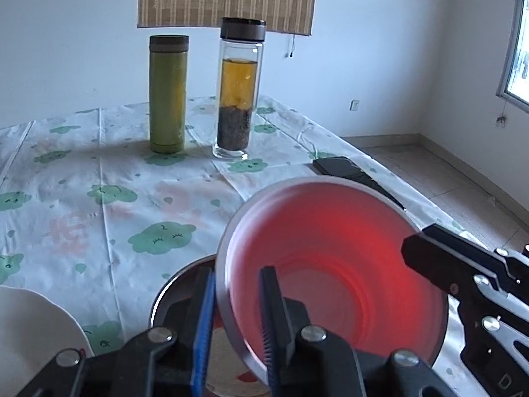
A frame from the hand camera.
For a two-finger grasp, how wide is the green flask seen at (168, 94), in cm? 5.7 centimetres
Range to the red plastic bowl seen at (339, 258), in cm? 16.7 centimetres
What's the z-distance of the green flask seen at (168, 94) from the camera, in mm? 428 millimetres
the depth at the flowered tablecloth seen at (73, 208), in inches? 13.1 inches
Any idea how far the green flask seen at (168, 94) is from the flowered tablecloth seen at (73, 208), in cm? 21.6 centimetres
